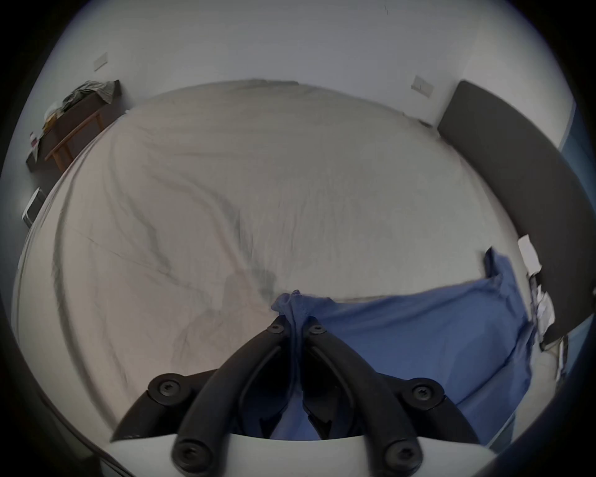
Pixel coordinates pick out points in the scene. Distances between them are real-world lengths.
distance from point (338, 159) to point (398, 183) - 126 millimetres
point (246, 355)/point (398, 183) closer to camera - Point (246, 355)
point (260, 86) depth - 662 millimetres
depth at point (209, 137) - 304 millimetres
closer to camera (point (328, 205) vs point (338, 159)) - Point (328, 205)
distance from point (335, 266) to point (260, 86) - 964 millimetres
